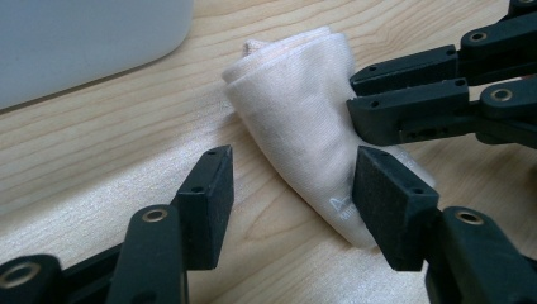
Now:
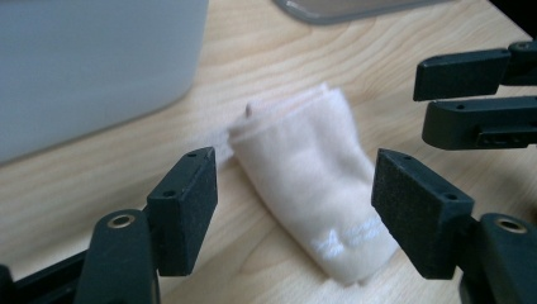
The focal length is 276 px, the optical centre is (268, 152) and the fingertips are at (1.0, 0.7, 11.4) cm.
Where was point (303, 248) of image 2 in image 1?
[319, 214]
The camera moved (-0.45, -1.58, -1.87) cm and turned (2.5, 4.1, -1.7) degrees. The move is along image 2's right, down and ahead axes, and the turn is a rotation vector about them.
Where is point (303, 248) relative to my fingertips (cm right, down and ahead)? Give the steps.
Match in image 1: (319, 214)
Lens distortion: small
Corrected for the turn = (319, 214) rotated by (-2.5, -4.1, 1.7) degrees = (297, 227)
Disparity in y = 227 − 248 = -21 px
Pixels from centre = 227 − 152 = 75 px
Depth = (focal length × move down − pixels from centre × move ahead) ÷ disparity = (276 × (-1.58) − 75 × (-1.87)) ÷ (-21) = (-436.08 − (-140.25)) ÷ (-21) = -295.83 ÷ (-21) = 14.1 cm
Right of the camera = (x − centre x) × depth ÷ focal length = (303 − 268) × 14.1 ÷ 276 = 1.8 cm
Down from the camera = (y − centre y) × depth ÷ focal length = (248 − 152) × 14.1 ÷ 276 = 4.9 cm
From the fingertips = (right, down, depth) − fingertips = (1.8, 4.9, 14.1) − (1.0, 0.7, 11.4) = (0.8, 4.2, 2.7) cm
Between the fingers? no
